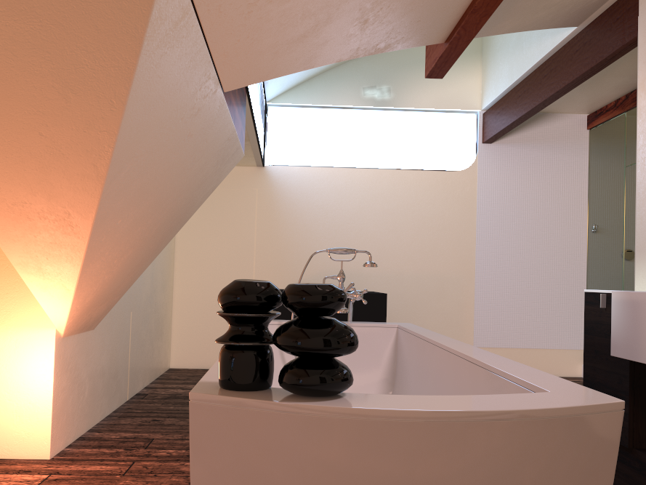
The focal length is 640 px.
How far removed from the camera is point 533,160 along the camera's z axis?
6222mm

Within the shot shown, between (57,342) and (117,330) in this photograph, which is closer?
(57,342)

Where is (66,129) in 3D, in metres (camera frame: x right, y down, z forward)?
(-0.73, -0.32, 1.82)

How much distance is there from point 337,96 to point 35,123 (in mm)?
4617

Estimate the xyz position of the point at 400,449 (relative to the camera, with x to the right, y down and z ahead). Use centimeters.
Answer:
(13, 34, 106)

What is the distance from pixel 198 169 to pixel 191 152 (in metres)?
0.32

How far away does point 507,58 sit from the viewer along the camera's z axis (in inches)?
219

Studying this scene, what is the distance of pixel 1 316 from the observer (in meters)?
2.93

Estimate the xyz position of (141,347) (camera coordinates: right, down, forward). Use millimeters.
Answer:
(-1342, 779, 4708)

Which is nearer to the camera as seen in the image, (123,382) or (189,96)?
(189,96)

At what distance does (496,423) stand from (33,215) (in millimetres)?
1726

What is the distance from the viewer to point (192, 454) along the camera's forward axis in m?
1.17

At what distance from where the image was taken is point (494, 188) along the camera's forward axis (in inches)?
243

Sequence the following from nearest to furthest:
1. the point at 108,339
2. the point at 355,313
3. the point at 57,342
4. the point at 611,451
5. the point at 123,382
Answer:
the point at 611,451, the point at 57,342, the point at 108,339, the point at 123,382, the point at 355,313

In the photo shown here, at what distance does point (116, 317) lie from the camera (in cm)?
399

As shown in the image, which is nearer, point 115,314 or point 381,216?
point 115,314

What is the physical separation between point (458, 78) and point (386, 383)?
4.06m

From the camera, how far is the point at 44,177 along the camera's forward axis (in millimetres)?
1999

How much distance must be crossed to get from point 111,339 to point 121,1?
2796mm

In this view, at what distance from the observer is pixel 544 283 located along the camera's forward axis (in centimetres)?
614

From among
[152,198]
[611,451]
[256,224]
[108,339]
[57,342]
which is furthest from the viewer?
[256,224]

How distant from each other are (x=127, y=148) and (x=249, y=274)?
406 cm

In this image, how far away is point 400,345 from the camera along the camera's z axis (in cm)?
303
